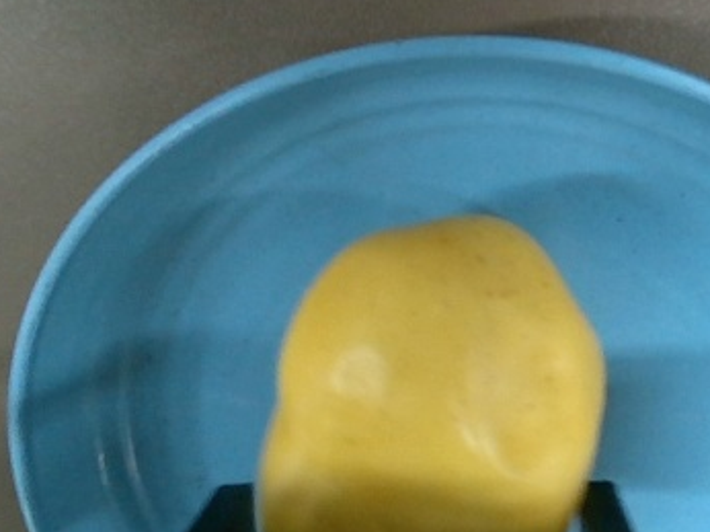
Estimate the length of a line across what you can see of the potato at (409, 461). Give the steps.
Actual size ≈ 5.3 cm
Endpoints: (267, 434), (584, 494)
Size in the image = √((584 − 267)² + (494 − 434)²) = 323 px
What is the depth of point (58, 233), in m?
0.173
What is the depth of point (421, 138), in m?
0.146
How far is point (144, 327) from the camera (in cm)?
16.7
